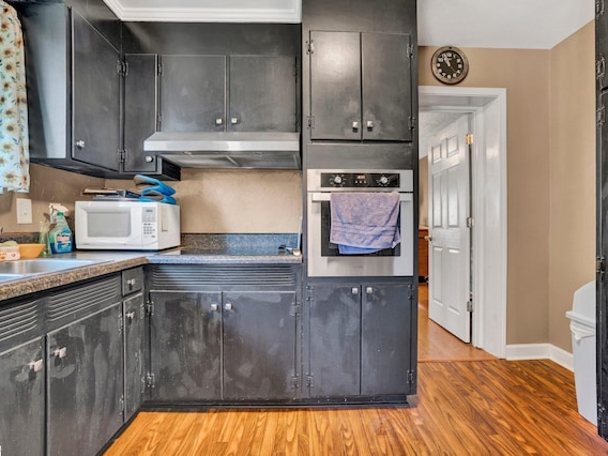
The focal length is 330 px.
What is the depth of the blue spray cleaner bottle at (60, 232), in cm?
191.4
